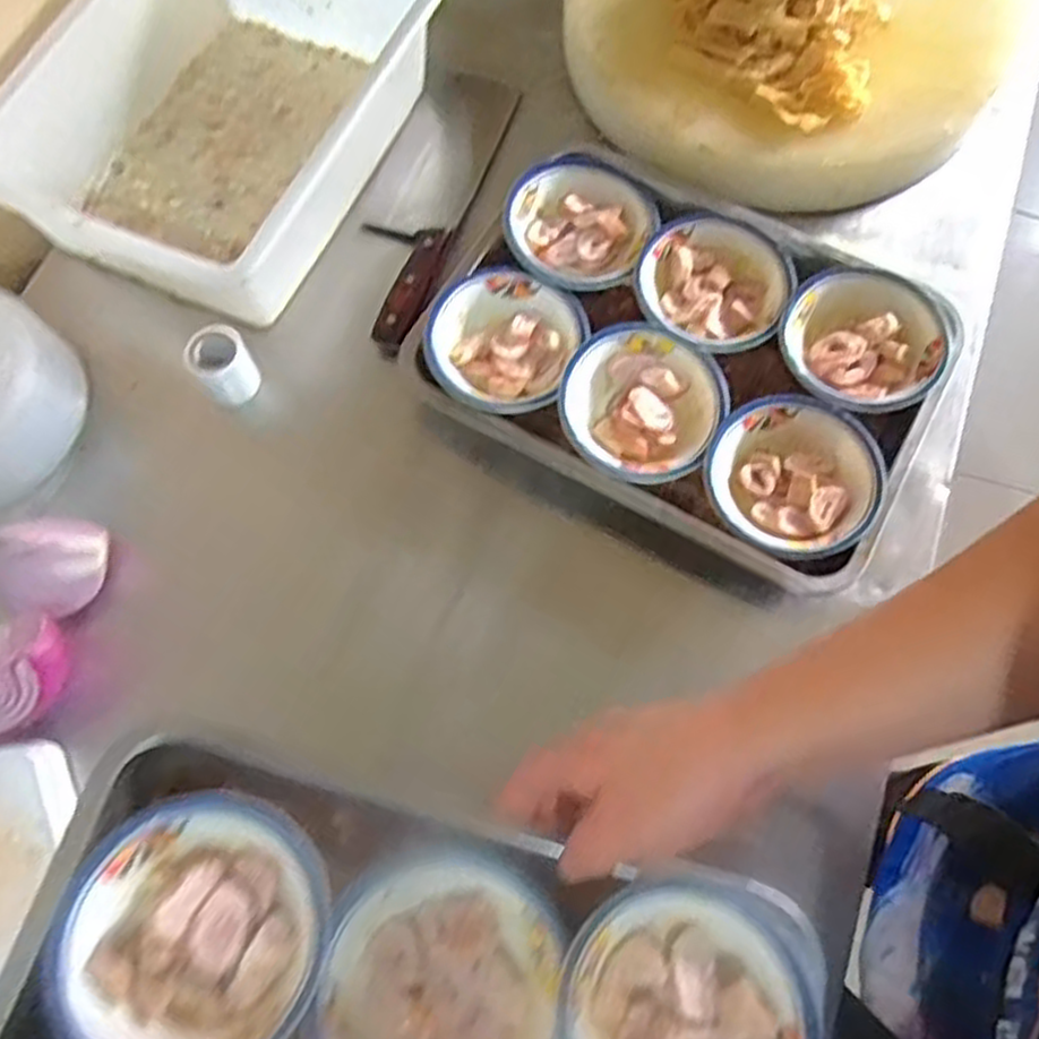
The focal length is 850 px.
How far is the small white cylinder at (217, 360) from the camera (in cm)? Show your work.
Opposite edges: (200, 328), (244, 404)
Actual span ≈ 7.1 cm
Span in pixels = √((244 − 200)² + (404 − 328)²) = 88 px
Depth = focal length × actual span / span in pixels = 850 × 7.1 / 88 = 68.6 cm
